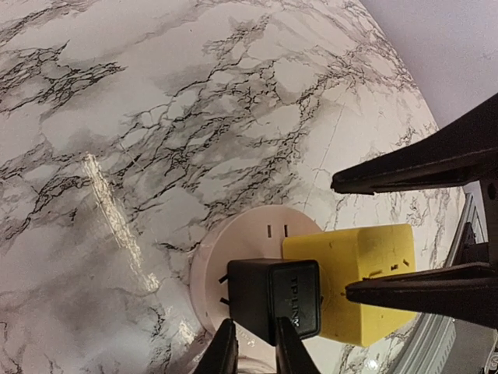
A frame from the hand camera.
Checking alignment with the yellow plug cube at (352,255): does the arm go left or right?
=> right
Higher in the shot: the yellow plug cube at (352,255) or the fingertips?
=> the yellow plug cube at (352,255)
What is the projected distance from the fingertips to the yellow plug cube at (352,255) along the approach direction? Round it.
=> roughly 3 cm
